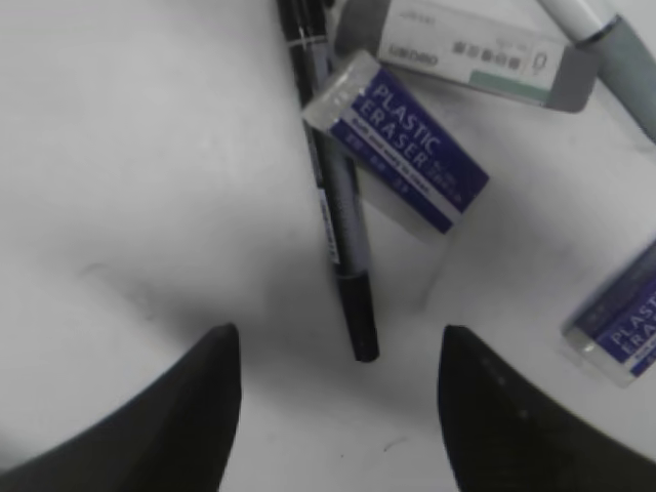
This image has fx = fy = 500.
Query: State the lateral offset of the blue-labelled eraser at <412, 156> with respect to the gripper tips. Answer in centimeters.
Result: Should be 2 centimeters to the right.
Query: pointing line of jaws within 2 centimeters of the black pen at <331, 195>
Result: No
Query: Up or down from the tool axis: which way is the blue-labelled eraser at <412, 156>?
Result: You'd move up.
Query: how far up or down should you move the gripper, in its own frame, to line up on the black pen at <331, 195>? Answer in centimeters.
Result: You'd move 4 centimeters up.
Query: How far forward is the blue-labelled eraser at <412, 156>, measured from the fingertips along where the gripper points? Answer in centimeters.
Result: About 2 centimeters.
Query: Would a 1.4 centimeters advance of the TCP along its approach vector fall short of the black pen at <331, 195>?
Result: Yes
